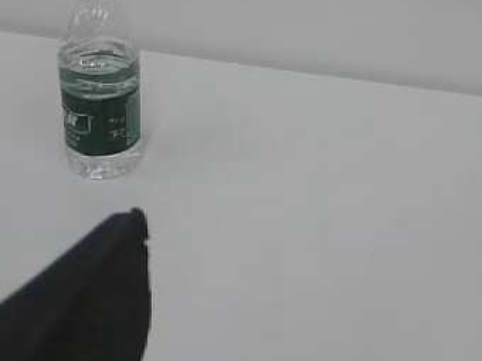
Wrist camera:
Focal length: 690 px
how far is the bottle located at x=99, y=81 off the gripper centerline, left or right? Round it.
=> 6 inches to the left
How much further along its pointing direction must the tool tip go to reach the level of the bottle located at x=99, y=81? Round it.
=> 15 inches
